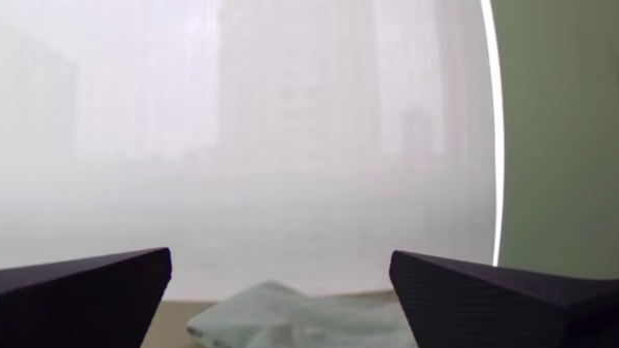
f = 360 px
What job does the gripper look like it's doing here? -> handling a piece of cloth
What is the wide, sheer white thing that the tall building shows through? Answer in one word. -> curtain
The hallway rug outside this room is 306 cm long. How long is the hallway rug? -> 306 cm
How far off is the surface at (x=176, y=341) from whoever took this picture (cm)? -> 39.4 centimetres
Is it the surface at (x=309, y=20) or the surface at (x=364, y=346) that's farther from the camera? -> the surface at (x=309, y=20)
How far is the spot located at (x=314, y=346) from where the picture was taken (cm)? -> 34.6 centimetres
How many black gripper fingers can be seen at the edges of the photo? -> two
